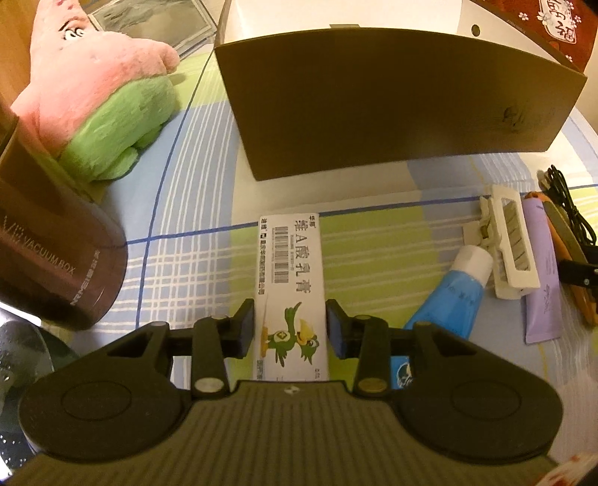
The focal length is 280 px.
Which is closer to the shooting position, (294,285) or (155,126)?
(294,285)

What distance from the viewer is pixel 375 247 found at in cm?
18.4

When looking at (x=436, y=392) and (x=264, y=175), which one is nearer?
(x=436, y=392)

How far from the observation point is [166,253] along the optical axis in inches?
7.80

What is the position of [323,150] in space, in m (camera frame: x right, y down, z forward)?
(0.024, -0.064, 0.196)

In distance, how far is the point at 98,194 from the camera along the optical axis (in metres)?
0.238

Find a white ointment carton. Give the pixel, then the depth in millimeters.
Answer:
[290,284], 146 millimeters

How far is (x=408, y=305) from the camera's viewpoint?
0.533 ft

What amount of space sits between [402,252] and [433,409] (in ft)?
0.469

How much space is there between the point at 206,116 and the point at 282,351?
251 millimetres

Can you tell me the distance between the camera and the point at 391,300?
0.166m

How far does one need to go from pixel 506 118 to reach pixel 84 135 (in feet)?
1.176

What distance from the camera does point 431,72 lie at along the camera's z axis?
137 mm

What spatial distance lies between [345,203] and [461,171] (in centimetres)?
11.4

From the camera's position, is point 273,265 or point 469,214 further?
point 469,214

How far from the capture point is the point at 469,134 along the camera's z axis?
19.0 cm

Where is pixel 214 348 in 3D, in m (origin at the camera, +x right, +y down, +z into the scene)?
(-0.023, 0.034, 0.078)

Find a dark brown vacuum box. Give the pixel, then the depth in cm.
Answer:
(52, 258), 12.0 cm

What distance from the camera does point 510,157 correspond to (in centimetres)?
21.1
